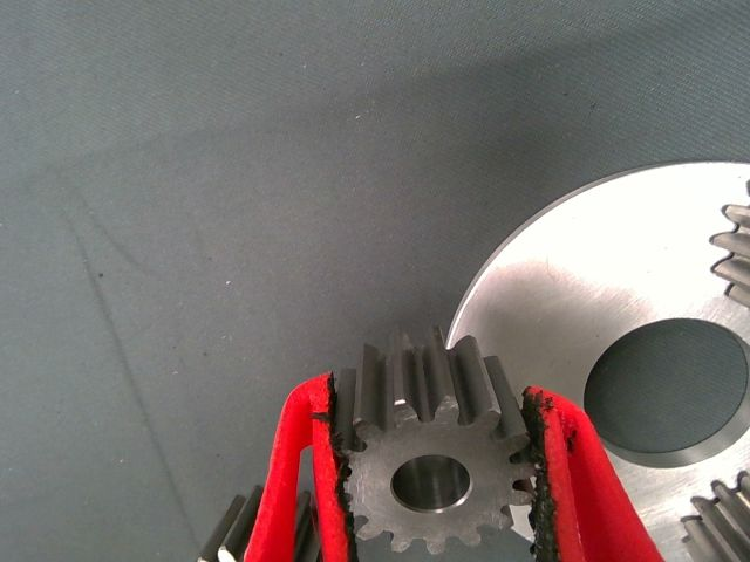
With the gripper camera fixed, should the plate located at (x=552, y=293) be shifted right or left to centre it horizontally? left
Compared with the plate located at (x=552, y=293), which side is the smaller gear on in the image, left or right? left
On screen, must the smaller gear move down or up to reach the plate located at (x=552, y=293)? up
Does the smaller gear come in narrower than 20 millimeters? No.
